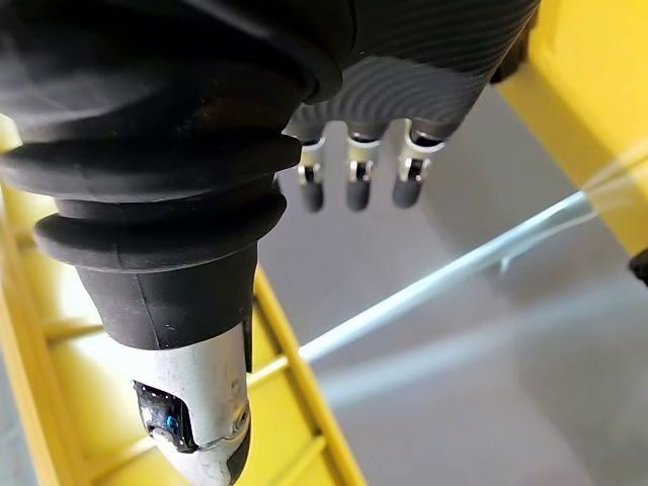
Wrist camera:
distance camera to the point at [103, 310] - 67 mm
range to the point at [317, 137] - 138 mm
the point at [366, 324] depth (from camera) - 945 mm
camera-to-point at [148, 332] distance - 69 mm
the point at [144, 299] z-depth - 64 mm
measured depth of the point at [442, 250] - 844 mm
depth reading for the point at [336, 333] - 988 mm
